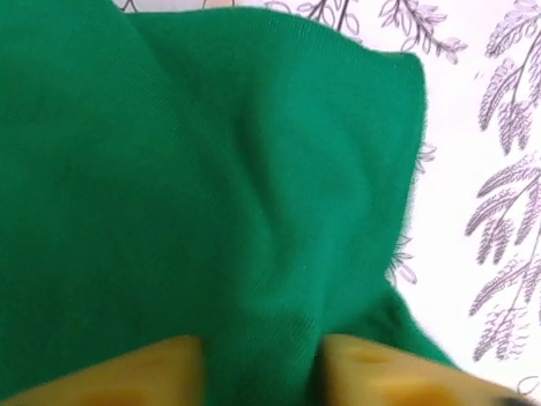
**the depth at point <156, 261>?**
102 mm

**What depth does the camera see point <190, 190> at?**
102 mm

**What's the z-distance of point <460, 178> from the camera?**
109 mm

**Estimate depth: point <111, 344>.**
102 mm

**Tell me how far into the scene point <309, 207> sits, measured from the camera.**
96 mm

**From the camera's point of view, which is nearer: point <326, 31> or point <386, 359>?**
point <386, 359>

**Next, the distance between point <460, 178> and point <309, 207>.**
40 mm

